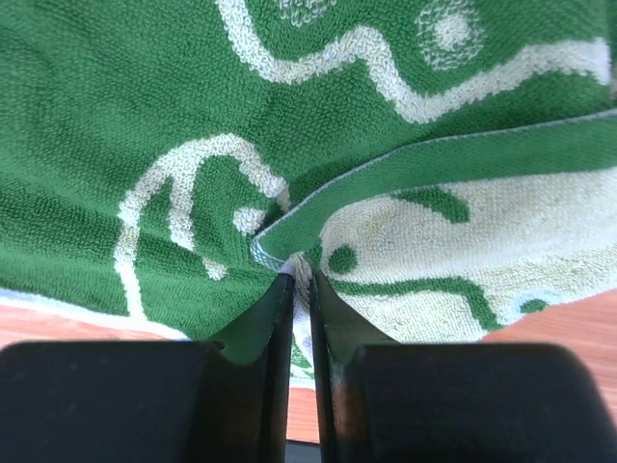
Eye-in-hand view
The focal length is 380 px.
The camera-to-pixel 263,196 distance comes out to 13.5 cm.
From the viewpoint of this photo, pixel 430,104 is 12.1 cm away.
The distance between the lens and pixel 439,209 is 14.1 cm.
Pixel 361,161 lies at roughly 13.0 cm from the camera.
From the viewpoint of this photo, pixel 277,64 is 11.3 cm away.
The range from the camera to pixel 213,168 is 13.1 cm.
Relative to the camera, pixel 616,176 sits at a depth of 13.0 cm.
